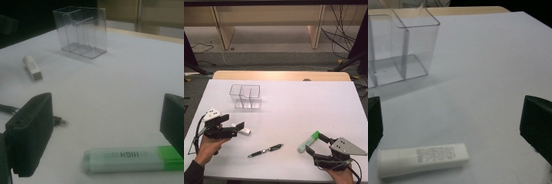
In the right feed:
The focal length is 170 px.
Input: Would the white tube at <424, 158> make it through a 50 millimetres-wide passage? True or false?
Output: True
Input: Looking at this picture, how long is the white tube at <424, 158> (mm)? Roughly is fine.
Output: Approximately 87 millimetres
